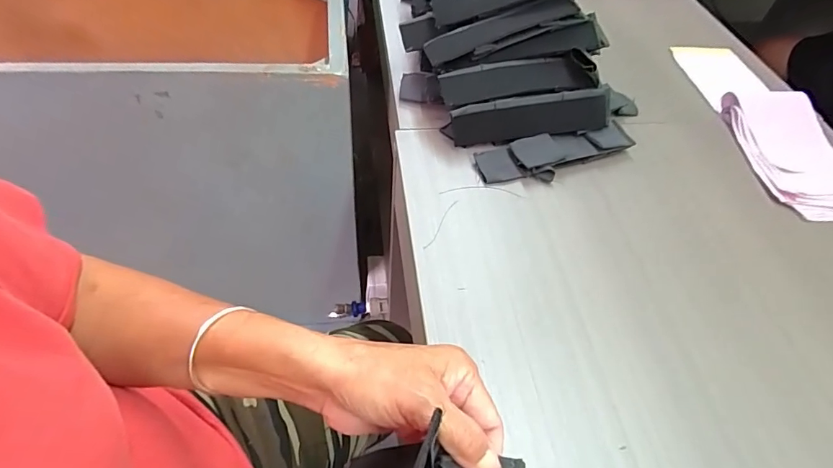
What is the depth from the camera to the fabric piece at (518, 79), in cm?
51.6
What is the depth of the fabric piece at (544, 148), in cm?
52.2
